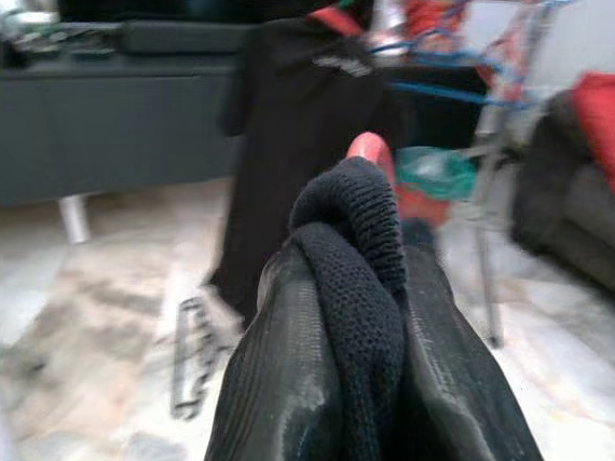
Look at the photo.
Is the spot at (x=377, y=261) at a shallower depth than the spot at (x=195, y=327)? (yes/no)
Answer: Yes.
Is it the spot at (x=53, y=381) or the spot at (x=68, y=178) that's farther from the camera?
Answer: spot at (x=68, y=178)
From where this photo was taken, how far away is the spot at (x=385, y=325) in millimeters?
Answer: 60
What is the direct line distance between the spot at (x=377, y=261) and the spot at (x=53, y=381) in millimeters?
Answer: 1108
